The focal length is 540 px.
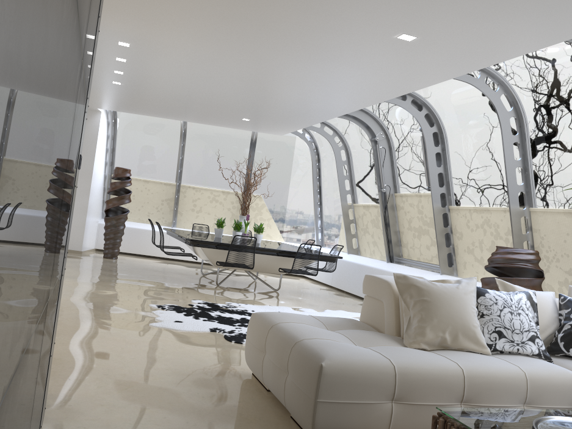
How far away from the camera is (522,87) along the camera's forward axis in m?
6.19

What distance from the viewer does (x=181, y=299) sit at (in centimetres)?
703

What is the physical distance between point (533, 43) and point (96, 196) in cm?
925

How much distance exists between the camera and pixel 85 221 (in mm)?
10831

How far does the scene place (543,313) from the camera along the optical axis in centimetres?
400

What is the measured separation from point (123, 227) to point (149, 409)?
8.06m

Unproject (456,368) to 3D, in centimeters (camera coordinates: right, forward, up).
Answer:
(100, 318, -90)

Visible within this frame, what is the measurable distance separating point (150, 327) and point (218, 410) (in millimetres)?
2145

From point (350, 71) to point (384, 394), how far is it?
12.8 feet

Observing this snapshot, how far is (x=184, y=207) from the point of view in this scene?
12330mm

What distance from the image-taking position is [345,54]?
211 inches

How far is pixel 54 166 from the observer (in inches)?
47.8

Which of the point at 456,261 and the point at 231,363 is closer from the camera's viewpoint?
the point at 231,363

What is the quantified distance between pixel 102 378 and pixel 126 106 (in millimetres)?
7308

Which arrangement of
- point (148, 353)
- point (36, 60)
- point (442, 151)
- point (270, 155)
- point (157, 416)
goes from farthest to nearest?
point (270, 155) → point (442, 151) → point (148, 353) → point (157, 416) → point (36, 60)

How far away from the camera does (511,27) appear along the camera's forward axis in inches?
167

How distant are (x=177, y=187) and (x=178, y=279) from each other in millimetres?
3648

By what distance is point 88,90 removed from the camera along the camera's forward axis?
253 cm

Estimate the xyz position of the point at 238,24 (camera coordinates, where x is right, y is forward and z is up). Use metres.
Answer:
(-0.43, 4.93, 1.73)

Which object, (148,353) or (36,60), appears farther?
(148,353)

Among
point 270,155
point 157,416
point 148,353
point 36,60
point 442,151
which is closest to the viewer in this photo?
point 36,60

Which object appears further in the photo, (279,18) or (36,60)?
(279,18)

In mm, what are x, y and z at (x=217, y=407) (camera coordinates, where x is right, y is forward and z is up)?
(-415, 3277, -1169)
